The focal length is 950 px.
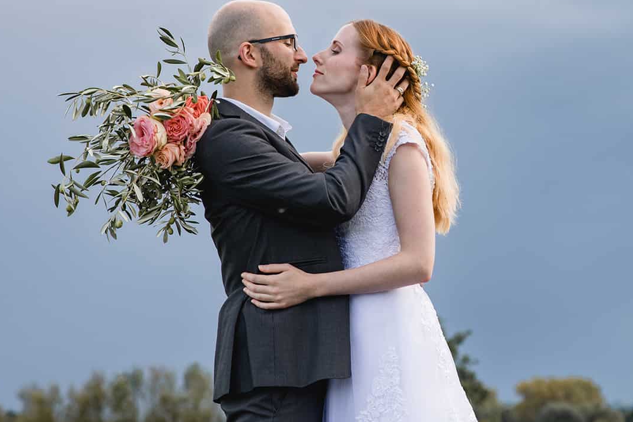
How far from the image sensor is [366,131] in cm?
373

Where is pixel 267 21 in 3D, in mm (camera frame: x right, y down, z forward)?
(-210, -820, 4067)

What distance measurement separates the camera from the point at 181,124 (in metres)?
3.59

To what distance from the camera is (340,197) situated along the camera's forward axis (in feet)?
11.5

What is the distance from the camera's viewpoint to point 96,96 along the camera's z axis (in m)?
3.69

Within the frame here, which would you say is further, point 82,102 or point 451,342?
point 451,342

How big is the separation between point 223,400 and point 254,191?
2.72 ft

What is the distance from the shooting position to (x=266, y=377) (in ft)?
11.4

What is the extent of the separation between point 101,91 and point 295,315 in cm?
116

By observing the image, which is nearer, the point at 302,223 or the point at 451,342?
the point at 302,223

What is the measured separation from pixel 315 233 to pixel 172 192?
1.91 ft

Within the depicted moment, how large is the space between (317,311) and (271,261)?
0.27 m

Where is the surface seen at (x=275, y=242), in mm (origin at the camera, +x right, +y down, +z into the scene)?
(-159, 120, 3665)

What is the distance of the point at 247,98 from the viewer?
13.1ft

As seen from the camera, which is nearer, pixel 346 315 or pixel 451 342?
pixel 346 315

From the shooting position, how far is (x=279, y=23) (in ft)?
13.4

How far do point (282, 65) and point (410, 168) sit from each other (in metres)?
0.74

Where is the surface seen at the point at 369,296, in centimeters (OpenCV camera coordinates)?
(21, 34, 370)

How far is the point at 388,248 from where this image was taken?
3.79 meters

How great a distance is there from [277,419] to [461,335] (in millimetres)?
46240

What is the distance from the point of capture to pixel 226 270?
3.84 meters
